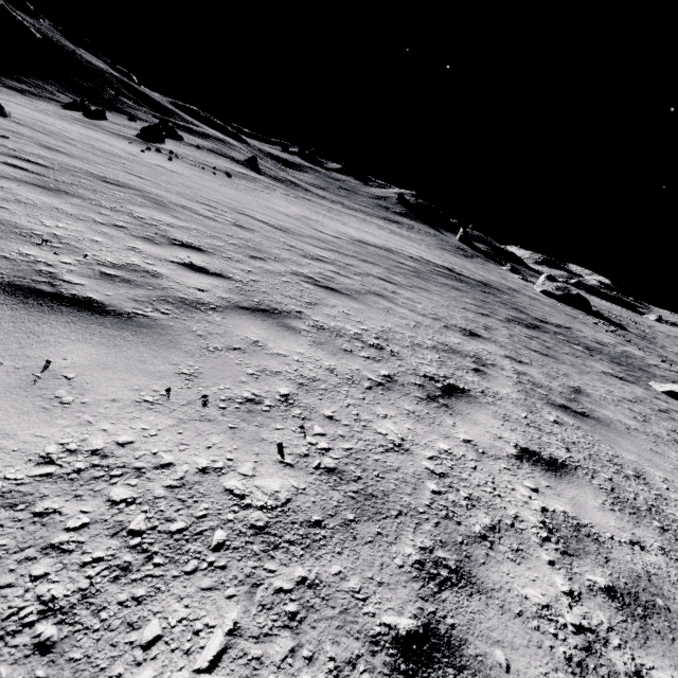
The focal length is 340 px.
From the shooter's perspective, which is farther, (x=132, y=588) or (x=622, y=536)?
(x=622, y=536)

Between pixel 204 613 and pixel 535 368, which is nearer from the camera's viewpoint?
pixel 204 613

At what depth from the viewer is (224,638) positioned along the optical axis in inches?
38.2

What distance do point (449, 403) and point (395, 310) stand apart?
133 inches

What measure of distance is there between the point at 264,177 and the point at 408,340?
41.3 m

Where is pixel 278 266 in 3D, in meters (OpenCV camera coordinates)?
(-1.09, -1.30, 6.08)

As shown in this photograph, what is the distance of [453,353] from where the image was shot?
17.1 ft

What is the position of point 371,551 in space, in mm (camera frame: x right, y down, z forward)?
(136, 891, 1422)

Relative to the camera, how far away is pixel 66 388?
1623 mm

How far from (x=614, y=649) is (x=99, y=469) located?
88.1 inches

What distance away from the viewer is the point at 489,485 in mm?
2230

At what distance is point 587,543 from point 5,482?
2871 millimetres

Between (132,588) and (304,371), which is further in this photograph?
(304,371)

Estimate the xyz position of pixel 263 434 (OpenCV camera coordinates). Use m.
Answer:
(-0.41, 0.52, 1.85)

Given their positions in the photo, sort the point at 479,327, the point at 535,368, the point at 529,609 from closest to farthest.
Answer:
the point at 529,609 < the point at 535,368 < the point at 479,327

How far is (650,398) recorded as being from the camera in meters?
8.52

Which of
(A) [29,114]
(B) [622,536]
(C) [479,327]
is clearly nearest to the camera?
(B) [622,536]

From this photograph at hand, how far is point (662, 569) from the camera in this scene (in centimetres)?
211

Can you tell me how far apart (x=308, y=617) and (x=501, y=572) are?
100cm

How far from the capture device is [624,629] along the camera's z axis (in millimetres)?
1548

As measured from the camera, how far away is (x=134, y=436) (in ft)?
4.94

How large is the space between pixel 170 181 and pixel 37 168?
6.23 m

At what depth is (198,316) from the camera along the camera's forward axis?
9.62 ft
